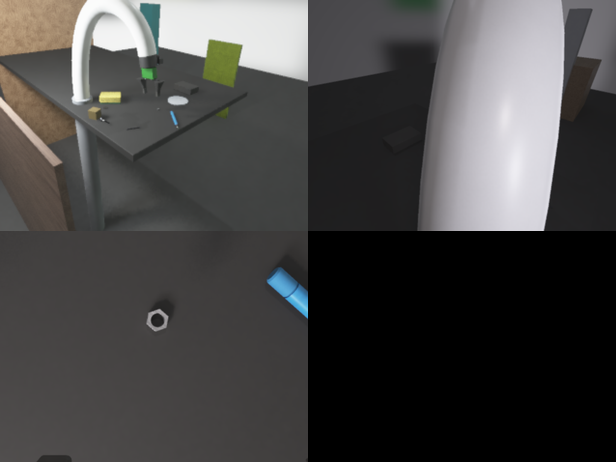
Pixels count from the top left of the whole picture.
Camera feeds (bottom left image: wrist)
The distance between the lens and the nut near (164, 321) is 7.7 in.
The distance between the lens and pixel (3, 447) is 7.8 in.
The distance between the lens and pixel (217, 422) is 8.2 in.
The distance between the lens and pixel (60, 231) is 7.6 in.
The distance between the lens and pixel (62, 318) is 7.7 in.
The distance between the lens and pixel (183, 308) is 7.9 in.
